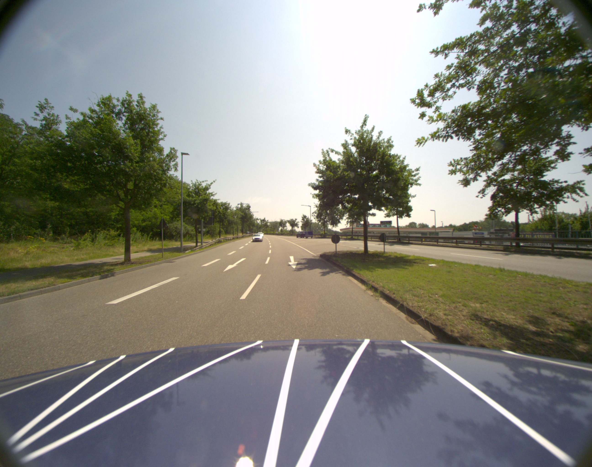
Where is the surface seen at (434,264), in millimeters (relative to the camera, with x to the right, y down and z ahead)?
(6042, 1269, 9124)

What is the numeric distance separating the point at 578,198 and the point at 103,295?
23.1m

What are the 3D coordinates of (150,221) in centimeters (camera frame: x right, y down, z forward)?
(-1974, -191, 2793)

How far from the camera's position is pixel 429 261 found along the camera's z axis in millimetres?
10064

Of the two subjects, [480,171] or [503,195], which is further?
[503,195]

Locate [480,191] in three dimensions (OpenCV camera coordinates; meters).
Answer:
(12.67, -3.05, 14.39)

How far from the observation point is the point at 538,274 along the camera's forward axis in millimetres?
7184

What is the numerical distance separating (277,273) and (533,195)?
16.4 meters

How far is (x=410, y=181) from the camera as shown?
11350 mm

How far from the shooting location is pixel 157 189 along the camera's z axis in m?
11.7

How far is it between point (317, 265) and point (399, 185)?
6196 mm

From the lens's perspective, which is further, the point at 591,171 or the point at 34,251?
the point at 34,251

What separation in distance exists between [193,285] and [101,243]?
20.4 metres

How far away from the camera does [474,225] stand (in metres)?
59.8

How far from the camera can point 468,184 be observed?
3.80m

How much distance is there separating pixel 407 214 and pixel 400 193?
1705 centimetres

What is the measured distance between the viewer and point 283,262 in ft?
39.8

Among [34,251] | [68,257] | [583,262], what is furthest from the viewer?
[34,251]

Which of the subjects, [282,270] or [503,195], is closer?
[282,270]

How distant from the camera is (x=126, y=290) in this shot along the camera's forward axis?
702 cm

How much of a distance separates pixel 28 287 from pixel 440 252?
20.4 m

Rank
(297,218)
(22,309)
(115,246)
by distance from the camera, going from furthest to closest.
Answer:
(297,218) > (115,246) > (22,309)

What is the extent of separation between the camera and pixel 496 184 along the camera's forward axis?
14489 millimetres
